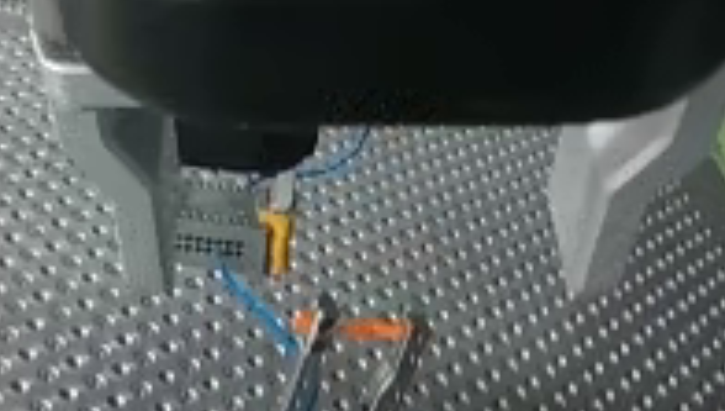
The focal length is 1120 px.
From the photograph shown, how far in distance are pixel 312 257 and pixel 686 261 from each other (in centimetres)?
25.0

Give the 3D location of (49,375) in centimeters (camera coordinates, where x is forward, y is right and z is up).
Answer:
(47.0, -13.3, -7.2)

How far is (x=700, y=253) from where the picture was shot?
0.72 meters

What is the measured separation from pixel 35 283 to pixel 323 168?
0.687 feet

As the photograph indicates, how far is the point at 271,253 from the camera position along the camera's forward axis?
17.44 inches

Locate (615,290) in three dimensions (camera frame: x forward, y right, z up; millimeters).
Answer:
(651, 144, -48)

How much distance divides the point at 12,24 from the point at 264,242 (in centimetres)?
15.4

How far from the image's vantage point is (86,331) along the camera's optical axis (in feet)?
1.63

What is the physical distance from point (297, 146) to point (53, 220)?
0.19 meters

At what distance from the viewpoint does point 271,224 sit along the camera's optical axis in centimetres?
44.0

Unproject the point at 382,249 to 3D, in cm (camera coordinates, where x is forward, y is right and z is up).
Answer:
(61.7, 1.1, -2.4)

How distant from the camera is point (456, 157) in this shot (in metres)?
0.73

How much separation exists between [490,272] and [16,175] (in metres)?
0.26

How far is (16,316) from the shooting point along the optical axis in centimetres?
48.9

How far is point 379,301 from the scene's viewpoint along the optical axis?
57.6cm

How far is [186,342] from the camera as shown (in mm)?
508

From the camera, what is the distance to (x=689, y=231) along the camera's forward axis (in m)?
0.74
